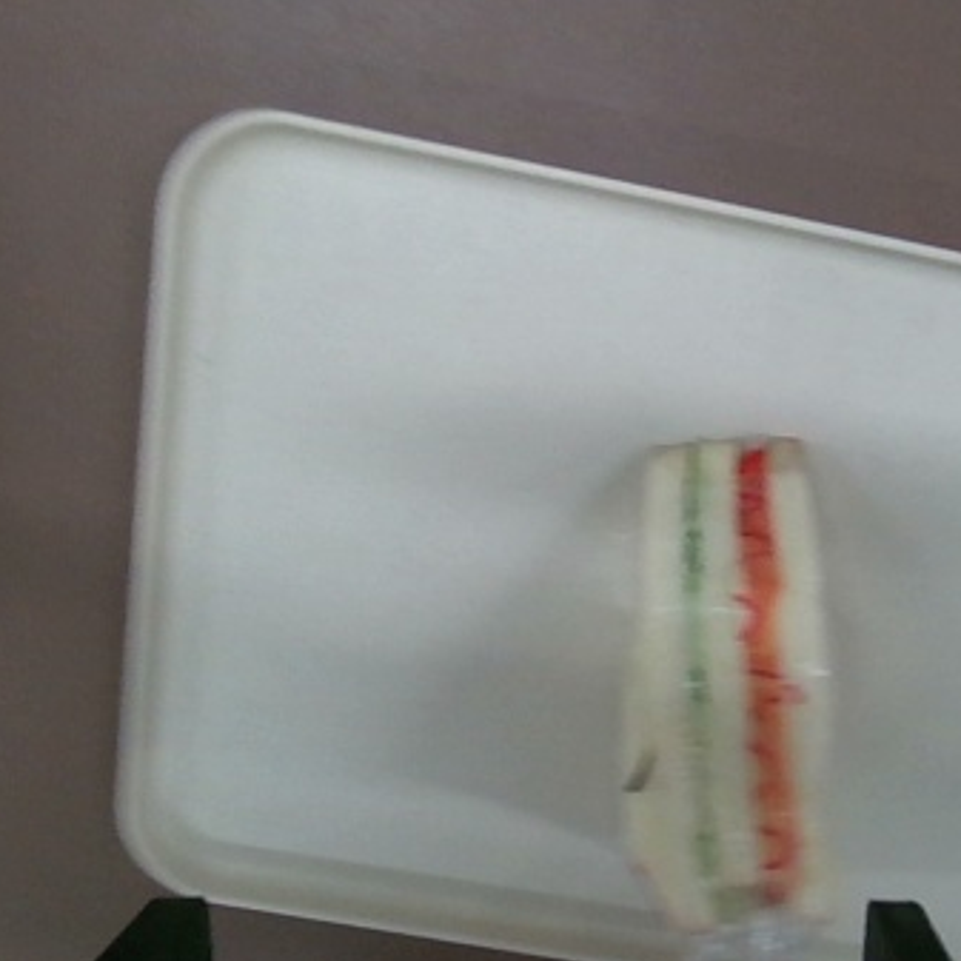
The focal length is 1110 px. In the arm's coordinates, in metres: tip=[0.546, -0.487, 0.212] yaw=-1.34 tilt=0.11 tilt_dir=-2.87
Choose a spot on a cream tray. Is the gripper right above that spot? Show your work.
Cream tray: at (369, 429)
Where the gripper would land: (585, 545)
Offset right in the picture ~ -0.067 m
Offset up in the picture ~ 0.039 m
Picture right, in the arm's axes = (cos(yaw), sin(yaw)) = (cos(-1.34), sin(-1.34)) = (0.229, -0.973)
Picture up, in the arm's axes = (-sin(yaw), cos(yaw)) = (0.973, 0.229)
Move = offset right * picture right + offset up * picture up = -0.067 * (0.229, -0.973) + 0.039 * (0.973, 0.229) = (0.023, 0.074) m
Target = tip + move = (0.546, -0.487) + (0.023, 0.074) = (0.569, -0.413) m
Length of the move = sqrt(0.023**2 + 0.074**2) = 0.077 m
Lined up (within 0.02 m)? 0.077 >= 0.02, so no
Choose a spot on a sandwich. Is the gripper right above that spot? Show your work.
Sandwich: at (731, 688)
Where the gripper would land: (585, 545)
Offset right in the picture ~ 0.042 m
Offset up in the picture ~ -0.023 m
Picture right, in the arm's axes = (cos(yaw), sin(yaw)) = (cos(-1.34), sin(-1.34)) = (0.229, -0.973)
Picture up, in the arm's axes = (-sin(yaw), cos(yaw)) = (0.973, 0.229)
Move = offset right * picture right + offset up * picture up = 0.042 * (0.229, -0.973) + (-0.023) * (0.973, 0.229) = (-0.013, -0.046) m
Target = tip + move = (0.546, -0.487) + (-0.013, -0.046) = (0.533, -0.533) m
Length of the move = sqrt((-0.013)**2 + (-0.046)**2) = 0.048 m
Lined up (within 0.02 m)? 0.048 >= 0.02, so no
